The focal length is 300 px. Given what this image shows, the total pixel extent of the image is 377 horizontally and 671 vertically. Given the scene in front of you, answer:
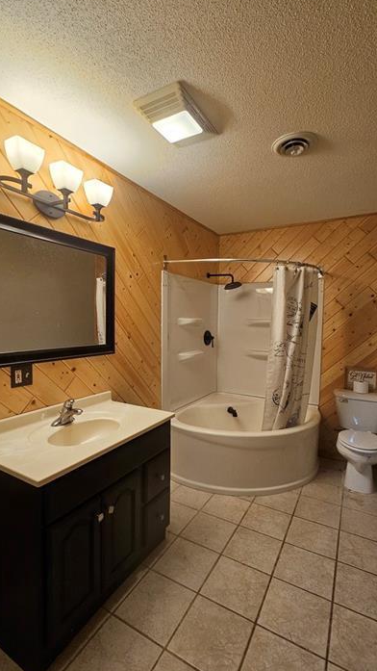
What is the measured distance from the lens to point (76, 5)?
1.01 metres

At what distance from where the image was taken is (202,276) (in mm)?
3266

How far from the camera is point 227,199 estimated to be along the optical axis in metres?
2.54

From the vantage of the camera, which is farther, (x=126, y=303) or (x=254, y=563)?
(x=126, y=303)

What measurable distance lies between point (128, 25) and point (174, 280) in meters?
1.77

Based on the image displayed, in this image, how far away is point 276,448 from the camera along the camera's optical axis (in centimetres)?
231

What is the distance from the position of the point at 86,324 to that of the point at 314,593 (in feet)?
6.24

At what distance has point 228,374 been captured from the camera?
3537 mm

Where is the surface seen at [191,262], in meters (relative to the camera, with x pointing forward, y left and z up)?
(2.77, -0.03, 0.68)

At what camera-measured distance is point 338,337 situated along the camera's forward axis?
2960 millimetres

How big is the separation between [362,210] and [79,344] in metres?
2.70

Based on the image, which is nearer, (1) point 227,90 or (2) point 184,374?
(1) point 227,90

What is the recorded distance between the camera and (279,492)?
7.68ft

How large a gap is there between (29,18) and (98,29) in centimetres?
24

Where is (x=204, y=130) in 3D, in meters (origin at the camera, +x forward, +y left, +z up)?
(1.58, -0.08, 1.08)

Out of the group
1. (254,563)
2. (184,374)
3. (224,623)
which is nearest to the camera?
(224,623)

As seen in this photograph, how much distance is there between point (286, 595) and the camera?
147cm

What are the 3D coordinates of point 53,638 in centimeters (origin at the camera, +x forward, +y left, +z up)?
(111, 51, -115)

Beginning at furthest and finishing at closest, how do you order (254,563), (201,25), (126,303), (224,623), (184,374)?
(184,374)
(126,303)
(254,563)
(224,623)
(201,25)

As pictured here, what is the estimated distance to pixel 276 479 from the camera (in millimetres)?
2340

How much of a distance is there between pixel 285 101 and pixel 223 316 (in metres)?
2.31

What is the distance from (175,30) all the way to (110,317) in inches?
56.8

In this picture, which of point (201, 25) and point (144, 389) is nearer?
point (201, 25)
